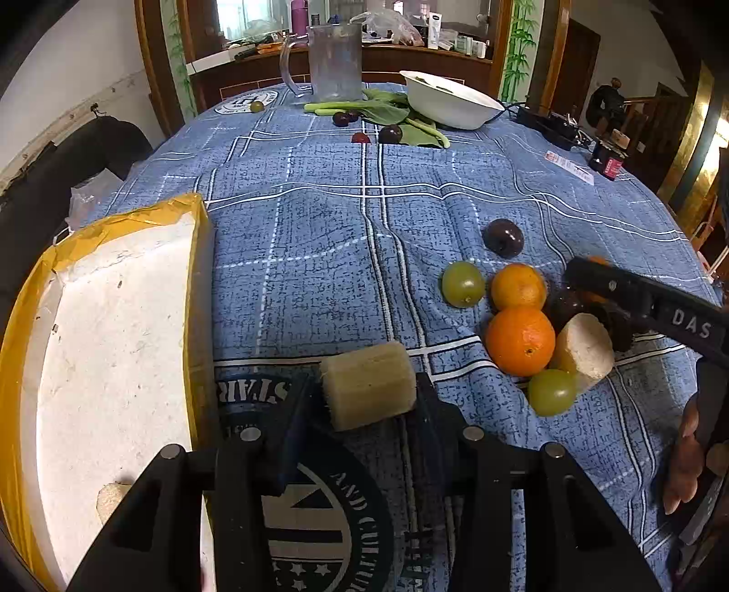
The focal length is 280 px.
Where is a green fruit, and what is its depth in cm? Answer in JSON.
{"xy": [461, 282], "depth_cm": 14.0}
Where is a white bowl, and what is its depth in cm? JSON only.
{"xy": [456, 105], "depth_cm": 26.1}
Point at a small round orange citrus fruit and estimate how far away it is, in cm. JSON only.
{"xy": [520, 336], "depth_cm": 11.1}
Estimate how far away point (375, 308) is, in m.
0.150
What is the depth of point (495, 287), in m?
0.142
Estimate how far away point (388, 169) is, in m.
0.232
